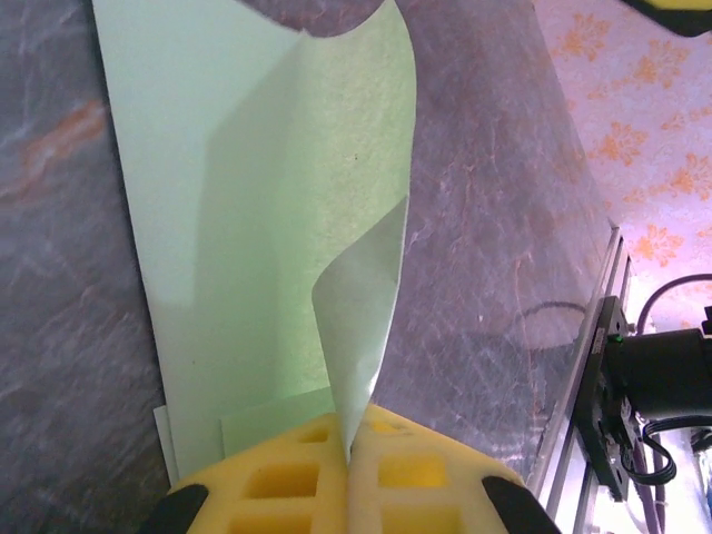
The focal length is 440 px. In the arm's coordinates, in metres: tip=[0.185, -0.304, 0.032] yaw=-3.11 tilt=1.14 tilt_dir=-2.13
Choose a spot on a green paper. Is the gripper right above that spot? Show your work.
Green paper: pixel (257, 223)
Spot straight below the gripper: (287, 433)
Offset right in the image ≈ -0.015 m
Offset up in the image ≈ 0.052 m
Image right, in the arm's axes = (cos(yaw), sin(yaw)) = (cos(-3.11), sin(-3.11)) = (-1.000, -0.032)
Image up, in the arm's axes = (-sin(yaw), cos(yaw)) = (0.032, -1.000)
Move = offset right × image right + offset up × image up = -0.015 × (-1.000, -0.032) + 0.052 × (0.032, -1.000) = (0.017, -0.052) m
Goal = tip + move = (0.185, -0.304) + (0.017, -0.052) = (0.202, -0.356) m
Length of the move = √(0.017² + (-0.052)²) = 0.055 m
Lined up (within 0.02 m)? 0.055 ≥ 0.02, so no
